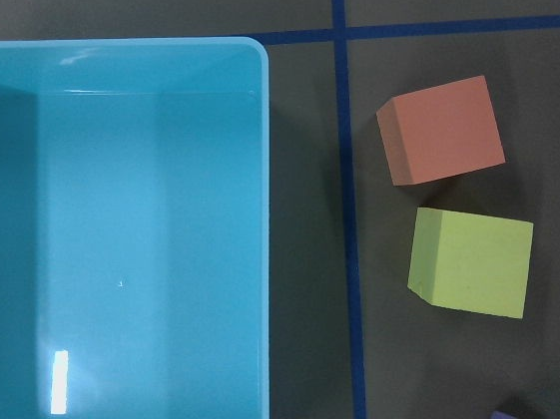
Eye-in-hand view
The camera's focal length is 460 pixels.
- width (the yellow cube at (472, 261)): 0.081 meters.
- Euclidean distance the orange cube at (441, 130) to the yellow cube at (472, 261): 0.090 meters.
